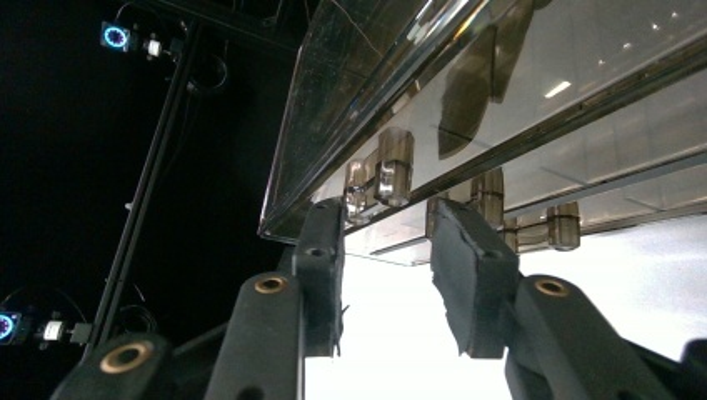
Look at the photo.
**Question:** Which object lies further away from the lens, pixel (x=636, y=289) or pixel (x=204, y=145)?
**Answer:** Pixel (x=204, y=145)

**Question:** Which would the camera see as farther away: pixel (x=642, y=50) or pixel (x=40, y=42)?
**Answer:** Pixel (x=40, y=42)

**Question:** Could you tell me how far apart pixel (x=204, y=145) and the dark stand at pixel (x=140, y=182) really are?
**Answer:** 220 mm

